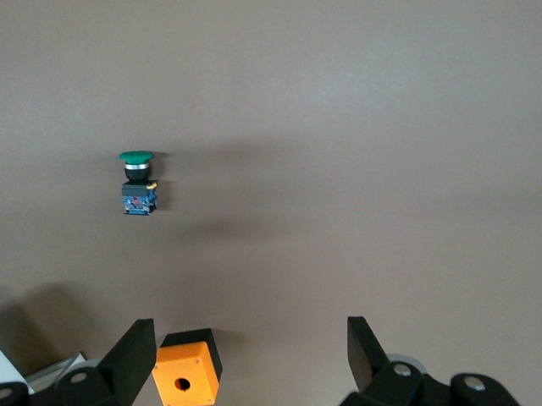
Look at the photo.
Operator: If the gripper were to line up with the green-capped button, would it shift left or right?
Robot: Left, that's it.
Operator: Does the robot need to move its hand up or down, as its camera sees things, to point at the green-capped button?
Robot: Nudge it up.
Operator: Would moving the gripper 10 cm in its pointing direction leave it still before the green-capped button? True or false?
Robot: true
